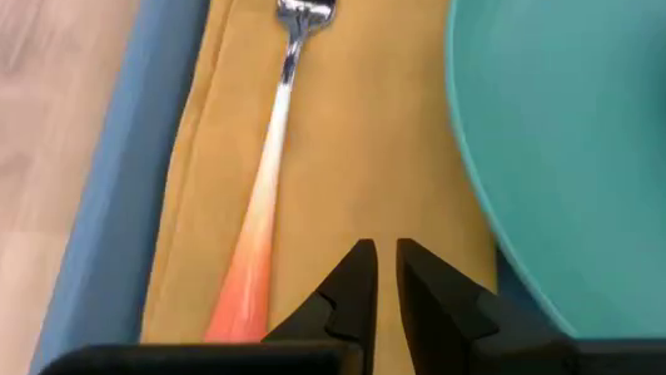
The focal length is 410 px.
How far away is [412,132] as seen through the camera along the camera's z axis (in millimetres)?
147

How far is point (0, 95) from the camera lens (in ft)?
0.572

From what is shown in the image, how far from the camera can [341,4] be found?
0.168 m

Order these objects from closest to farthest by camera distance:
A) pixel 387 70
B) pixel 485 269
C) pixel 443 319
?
1. pixel 443 319
2. pixel 485 269
3. pixel 387 70

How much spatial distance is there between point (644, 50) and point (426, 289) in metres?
0.146

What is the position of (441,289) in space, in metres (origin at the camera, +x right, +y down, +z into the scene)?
(0.020, 0.019, 0.075)

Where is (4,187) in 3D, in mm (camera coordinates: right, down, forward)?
(-129, 0, 161)

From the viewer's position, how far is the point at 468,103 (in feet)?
0.438

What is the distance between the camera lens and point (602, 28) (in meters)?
0.154

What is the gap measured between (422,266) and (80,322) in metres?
0.103

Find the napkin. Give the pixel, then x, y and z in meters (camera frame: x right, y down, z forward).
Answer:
[366,116], at (0.012, -0.027, 0.151)

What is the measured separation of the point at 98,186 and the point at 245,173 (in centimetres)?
4.7

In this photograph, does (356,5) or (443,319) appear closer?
(443,319)

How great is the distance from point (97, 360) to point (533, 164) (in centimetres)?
13.6

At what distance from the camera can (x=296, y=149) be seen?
0.482 ft

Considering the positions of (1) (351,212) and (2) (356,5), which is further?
(2) (356,5)

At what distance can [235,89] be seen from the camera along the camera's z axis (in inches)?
6.01

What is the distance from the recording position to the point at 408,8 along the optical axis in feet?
0.541
